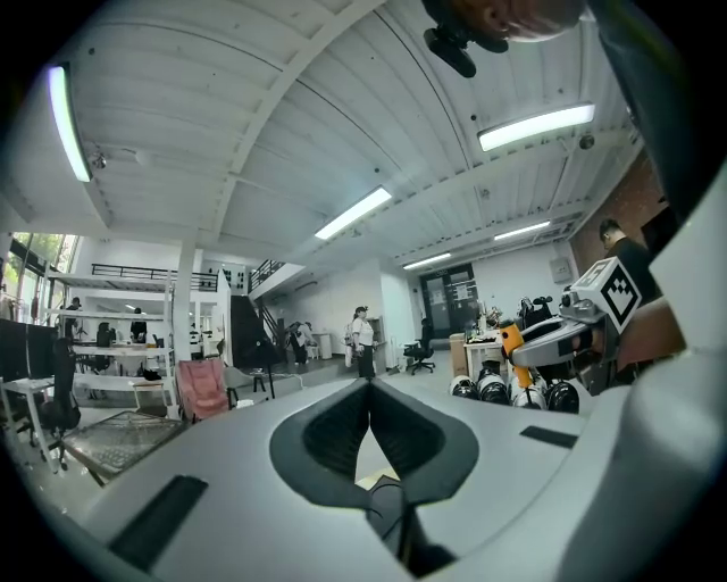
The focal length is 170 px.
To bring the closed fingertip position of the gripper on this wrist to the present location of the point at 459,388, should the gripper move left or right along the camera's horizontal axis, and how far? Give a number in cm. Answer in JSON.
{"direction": "right", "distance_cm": 96.8}

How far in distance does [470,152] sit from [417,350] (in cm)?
356.7

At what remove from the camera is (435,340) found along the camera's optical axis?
5541 millimetres

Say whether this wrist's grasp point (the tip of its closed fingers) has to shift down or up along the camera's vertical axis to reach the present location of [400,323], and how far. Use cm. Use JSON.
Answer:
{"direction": "down", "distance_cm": 73.9}

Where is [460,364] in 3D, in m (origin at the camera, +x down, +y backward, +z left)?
(0.941, -2.033, -1.235)

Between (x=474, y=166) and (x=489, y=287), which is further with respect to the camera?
(x=489, y=287)

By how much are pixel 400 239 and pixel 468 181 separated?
6.296ft

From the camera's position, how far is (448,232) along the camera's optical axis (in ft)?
11.452

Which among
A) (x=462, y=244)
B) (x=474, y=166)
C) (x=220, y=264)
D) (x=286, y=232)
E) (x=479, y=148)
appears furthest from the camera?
(x=220, y=264)

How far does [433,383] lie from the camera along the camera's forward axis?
280.1 cm

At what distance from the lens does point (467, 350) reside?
2019mm

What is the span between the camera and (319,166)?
1.610 metres

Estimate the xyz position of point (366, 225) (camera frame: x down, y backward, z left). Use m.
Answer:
(-1.177, -2.852, 0.023)

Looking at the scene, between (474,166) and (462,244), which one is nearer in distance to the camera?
(474,166)

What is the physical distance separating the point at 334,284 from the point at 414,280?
2.625 meters

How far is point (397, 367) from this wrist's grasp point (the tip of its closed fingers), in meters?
4.288

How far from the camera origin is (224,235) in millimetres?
2411

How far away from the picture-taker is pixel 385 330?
401.5 centimetres

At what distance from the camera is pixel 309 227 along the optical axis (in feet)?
9.149

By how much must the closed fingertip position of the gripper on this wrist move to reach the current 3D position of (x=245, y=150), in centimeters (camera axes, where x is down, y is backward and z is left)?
(-129.8, -93.7, 106.4)

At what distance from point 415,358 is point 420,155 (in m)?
4.000

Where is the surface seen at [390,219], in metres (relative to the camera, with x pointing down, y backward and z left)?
(-1.194, -2.643, -0.364)

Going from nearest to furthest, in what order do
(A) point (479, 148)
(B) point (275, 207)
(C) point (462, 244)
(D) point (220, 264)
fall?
1. (A) point (479, 148)
2. (B) point (275, 207)
3. (C) point (462, 244)
4. (D) point (220, 264)

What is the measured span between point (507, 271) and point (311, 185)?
220.65 inches

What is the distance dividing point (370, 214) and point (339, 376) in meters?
3.526

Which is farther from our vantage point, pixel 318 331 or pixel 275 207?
pixel 318 331

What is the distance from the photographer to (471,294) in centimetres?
500.0
